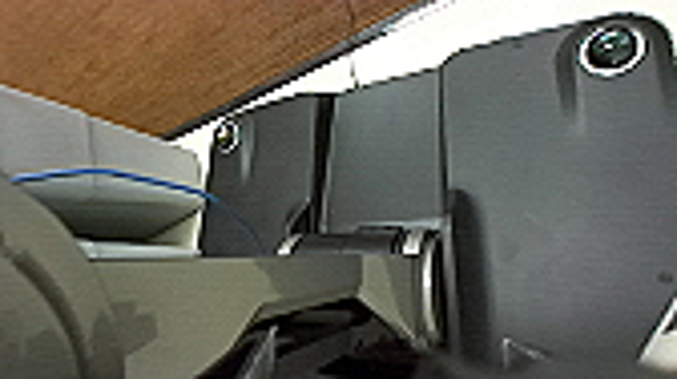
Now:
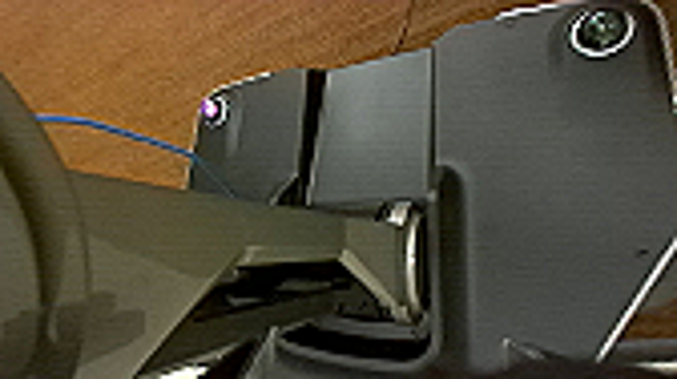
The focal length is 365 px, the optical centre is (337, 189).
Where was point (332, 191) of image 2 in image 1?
[345, 214]
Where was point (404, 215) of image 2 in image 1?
[421, 239]
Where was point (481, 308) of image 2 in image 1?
[501, 334]
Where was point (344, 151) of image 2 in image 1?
[356, 174]
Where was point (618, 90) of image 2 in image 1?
[630, 109]
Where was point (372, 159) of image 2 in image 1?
[384, 182]
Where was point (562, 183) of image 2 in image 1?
[578, 204]
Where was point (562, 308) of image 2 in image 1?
[584, 333]
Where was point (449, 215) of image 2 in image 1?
[464, 239]
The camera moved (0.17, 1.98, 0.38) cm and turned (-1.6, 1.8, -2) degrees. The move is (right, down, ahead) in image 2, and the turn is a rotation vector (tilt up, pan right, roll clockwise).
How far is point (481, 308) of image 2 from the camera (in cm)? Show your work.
Match in image 1: (501, 334)
Lens distortion: small
With the camera's turn undone = (501, 334) rotated by (1.6, -1.8, 2) degrees = (481, 326)
Disparity in y = 326 - 308 = 18 px
Pixels from centre = 326 - 189 = 137 px
Depth = (focal length × move down - pixels from centre × move ahead) / disparity = (365 × 1.98 - 137 × 0.38) / 18 = (722.7 - 52.06) / 18 = 670.64 / 18 = 37.3 cm
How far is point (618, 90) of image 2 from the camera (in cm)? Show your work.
Match in image 1: (630, 109)
Lens distortion: small
With the camera's turn undone = (630, 109) rotated by (1.6, -1.8, 2) degrees = (616, 110)
Disparity in y = 110 - 90 = 20 px
Pixels from centre = 110 - 189 = -79 px
Depth = (focal length × move down - pixels from centre × move ahead) / disparity = (365 × 1.98 - (-79) × 0.38) / 20 = (722.7 - (-30.02)) / 20 = 752.72 / 20 = 37.6 cm
